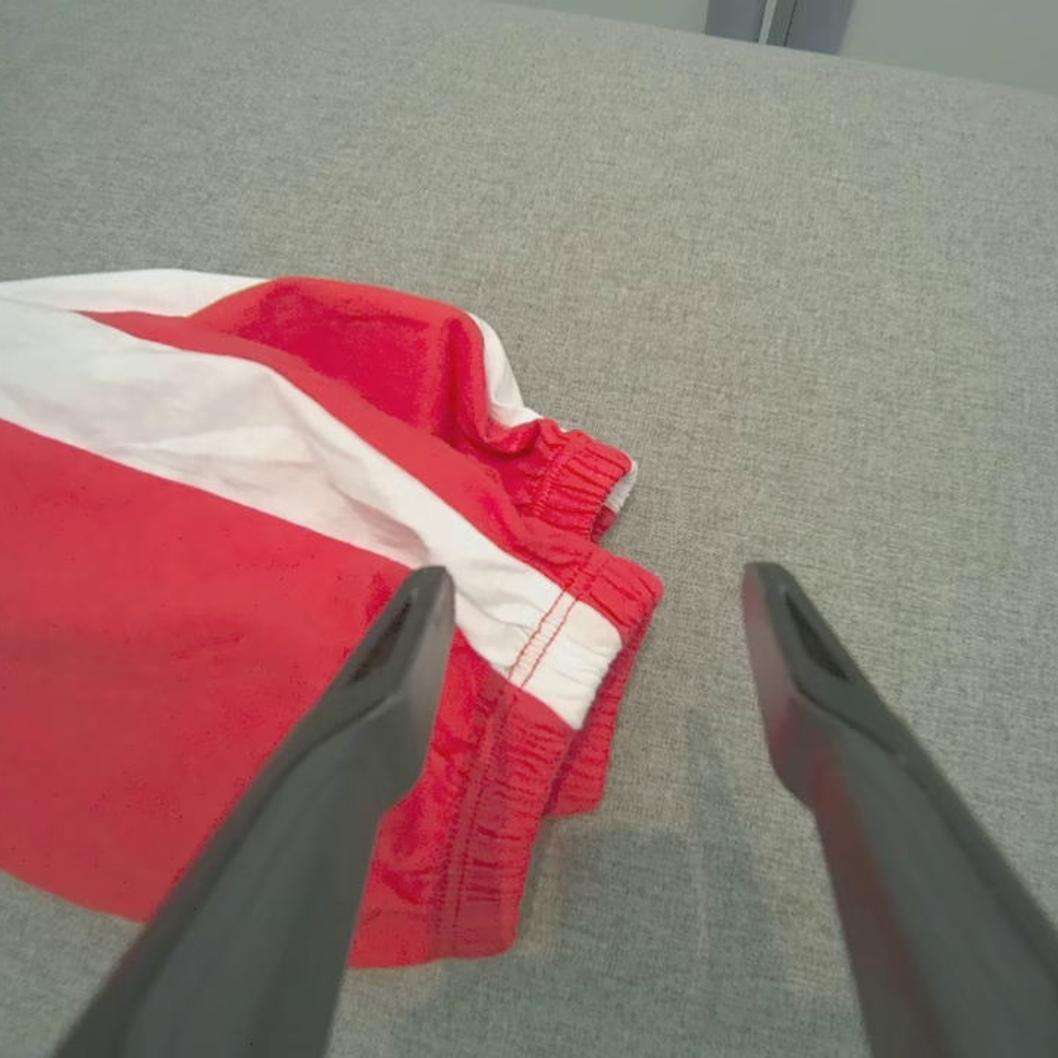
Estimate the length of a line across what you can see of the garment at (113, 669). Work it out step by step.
Actual size ≈ 17.3 cm
Endpoints: (67, 896), (195, 273)
Apparent size = √((195 - 67)² + (896 - 273)²) = 636 px
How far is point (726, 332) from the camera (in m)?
0.243
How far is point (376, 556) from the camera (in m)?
0.175
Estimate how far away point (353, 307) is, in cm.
19.9
